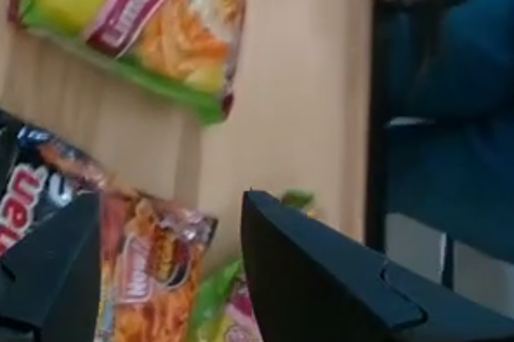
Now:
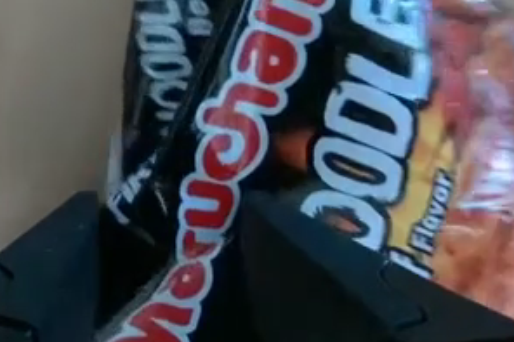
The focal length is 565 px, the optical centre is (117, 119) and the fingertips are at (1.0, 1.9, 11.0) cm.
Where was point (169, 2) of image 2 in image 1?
out of view
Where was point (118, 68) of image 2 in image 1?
out of view
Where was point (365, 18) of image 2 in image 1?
[55, 196]
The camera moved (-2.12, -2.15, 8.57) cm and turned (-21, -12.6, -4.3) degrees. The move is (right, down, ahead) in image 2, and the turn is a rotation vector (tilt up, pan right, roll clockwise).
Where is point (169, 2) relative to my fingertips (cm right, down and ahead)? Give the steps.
In image 1: out of view, so can't triangulate
Estimated depth ≈ 9.5 cm
Right of the camera = (x - centre x) · depth / focal length = (169 - 117) · 9.5 / 565 = 0.9 cm
Down from the camera = (y - centre y) · depth / focal length = (2 - 119) · 9.5 / 565 = -2.0 cm
From the fingertips = (right, down, depth) - fingertips = (0.9, -2.0, 9.5) - (1.0, 1.9, 11.0) = (-0.1, -3.9, -1.5) cm
Is that point where the fingertips would close? no
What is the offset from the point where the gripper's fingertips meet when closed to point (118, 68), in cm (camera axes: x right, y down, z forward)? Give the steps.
In image 1: out of view, so can't triangulate
Estimated depth ≈ 11.8 cm
Right of the camera = (x - centre x) · depth / focal length = (118 - 117) · 11.8 / 565 = 0.0 cm
Down from the camera = (y - centre y) · depth / focal length = (68 - 119) · 11.8 / 565 = -1.1 cm
From the fingertips = (right, down, depth) - fingertips = (0.0, -1.1, 11.8) - (1.0, 1.9, 11.0) = (-1.0, -3.0, 0.8) cm
Is that point where the fingertips would close? no
